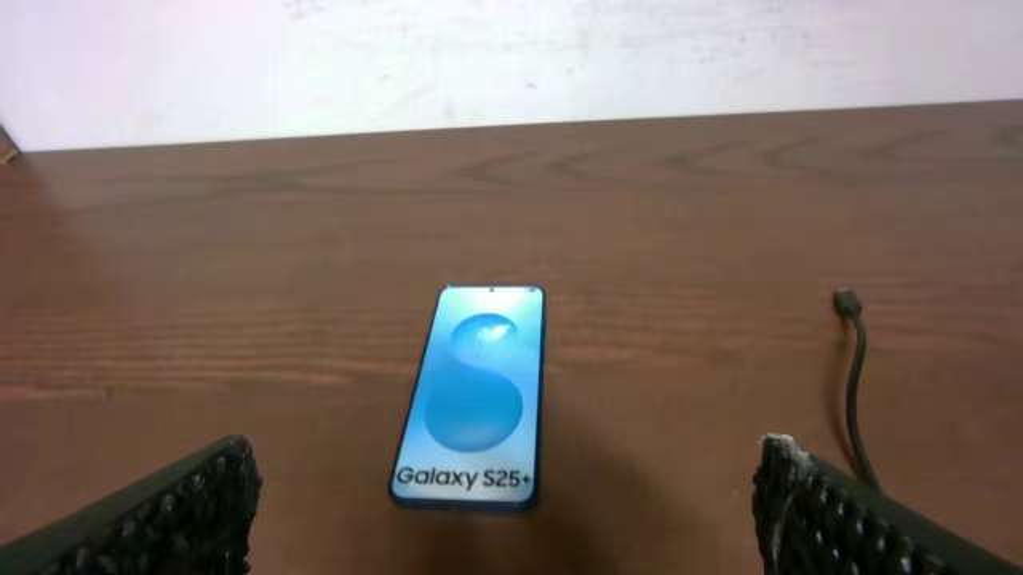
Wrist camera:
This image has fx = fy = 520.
What gripper opening do I need for the slim blue-screened smartphone, in millimeters?
Around 75 mm, I'd say.
Let me know the depth of the slim blue-screened smartphone. [millimeters]
Roughly 270 mm from the viewpoint.
